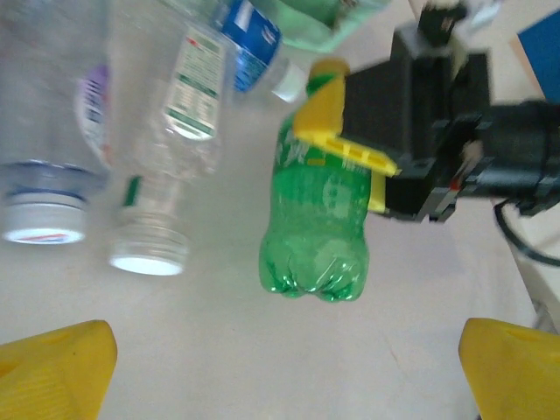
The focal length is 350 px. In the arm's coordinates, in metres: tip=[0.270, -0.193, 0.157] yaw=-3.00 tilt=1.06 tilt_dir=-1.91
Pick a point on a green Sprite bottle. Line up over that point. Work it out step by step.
Green Sprite bottle: pixel (313, 248)
Going straight down, the gripper lands at: (127, 354)
Gap right in the image ~ 0.056 m
Gap up in the image ~ 0.049 m
Image right, in the arm's axes = (cos(yaw), sin(yaw)) = (cos(-3.00), sin(-3.00)) = (-0.990, -0.141)
Image up, in the arm's axes = (-sin(yaw), cos(yaw)) = (0.141, -0.990)
Move = gap right * image right + gap up * image up = 0.056 * (-0.990, -0.141) + 0.049 * (0.141, -0.990) = (-0.049, -0.056) m
Target = tip + move = (0.270, -0.193) + (-0.049, -0.056) = (0.221, -0.249) m
Distance to move = sqrt((-0.049)**2 + (-0.056)**2) = 0.074 m
Lined up before moving (within 0.02 m)? 0.074 >= 0.02, so no
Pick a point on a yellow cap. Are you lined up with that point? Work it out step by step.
Yellow cap: pixel (327, 66)
Going straight down, the gripper lands at: (127, 354)
Gap right in the image ~ 0.066 m
Gap up in the image ~ 0.174 m
Image right, in the arm's axes = (cos(yaw), sin(yaw)) = (cos(-3.00), sin(-3.00)) = (-0.990, -0.141)
Image up, in the arm's axes = (-sin(yaw), cos(yaw)) = (0.141, -0.990)
Move = gap right * image right + gap up * image up = 0.066 * (-0.990, -0.141) + 0.174 * (0.141, -0.990) = (-0.041, -0.182) m
Target = tip + move = (0.270, -0.193) + (-0.041, -0.182) = (0.229, -0.375) m
Distance to move = sqrt((-0.041)**2 + (-0.182)**2) = 0.187 m
Lined up (within 0.02 m)? 0.187 >= 0.02, so no
